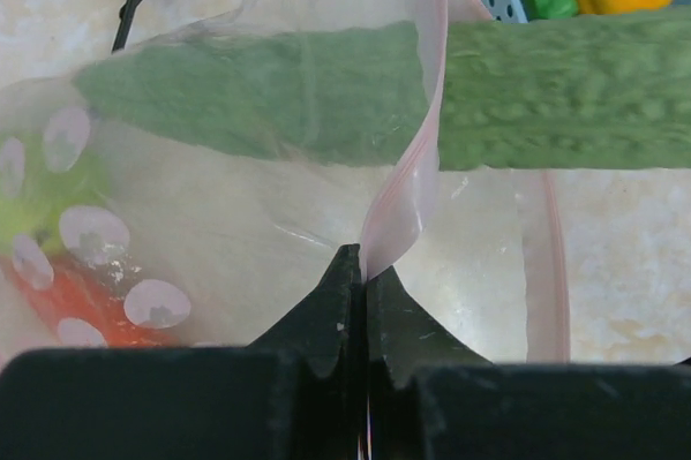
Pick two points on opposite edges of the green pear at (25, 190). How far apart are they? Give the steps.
True span ≈ 6.3 cm
Endpoints: (23, 233), (28, 134)
Span in pixels = √((28 − 23)² + (233 − 134)²) = 99 px
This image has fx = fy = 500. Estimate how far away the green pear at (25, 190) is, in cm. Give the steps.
Depth = focal length × true span ÷ span in pixels = 500 × 6.3 ÷ 99 = 31.8 cm
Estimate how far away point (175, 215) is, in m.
0.31
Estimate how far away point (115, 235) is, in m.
0.31
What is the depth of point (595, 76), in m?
0.14
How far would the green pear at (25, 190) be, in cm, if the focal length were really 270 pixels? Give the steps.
Depth = focal length × true span ÷ span in pixels = 270 × 6.3 ÷ 99 = 17.2 cm
